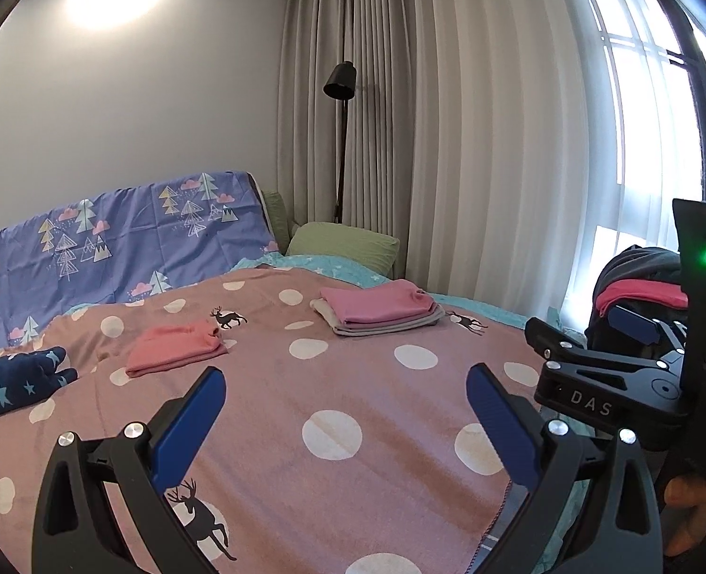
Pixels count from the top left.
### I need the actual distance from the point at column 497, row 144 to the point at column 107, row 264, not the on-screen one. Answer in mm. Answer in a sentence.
Measured point to point, the point at column 497, row 144 and the point at column 107, row 264 are 1519 mm apart.

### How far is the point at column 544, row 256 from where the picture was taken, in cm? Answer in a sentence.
The depth of the point at column 544, row 256 is 86.1 cm.

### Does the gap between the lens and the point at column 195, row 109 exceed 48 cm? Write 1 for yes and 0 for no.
1

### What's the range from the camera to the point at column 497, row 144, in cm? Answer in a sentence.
Measured from the camera, the point at column 497, row 144 is 87.5 cm away.

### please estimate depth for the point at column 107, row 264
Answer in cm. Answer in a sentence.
From the lens, the point at column 107, row 264 is about 80.7 cm away.

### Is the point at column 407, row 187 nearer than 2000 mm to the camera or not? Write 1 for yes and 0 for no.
1

